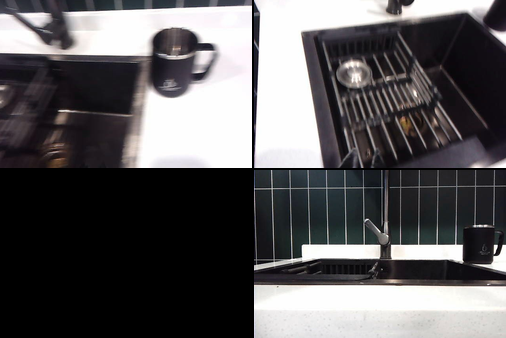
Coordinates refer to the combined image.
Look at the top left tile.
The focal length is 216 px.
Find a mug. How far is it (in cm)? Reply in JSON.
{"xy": [174, 62], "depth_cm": 35.4}
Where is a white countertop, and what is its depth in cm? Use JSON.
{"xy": [207, 131], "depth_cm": 37.0}
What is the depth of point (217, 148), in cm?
34.8
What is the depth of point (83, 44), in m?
0.585
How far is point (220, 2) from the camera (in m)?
0.516
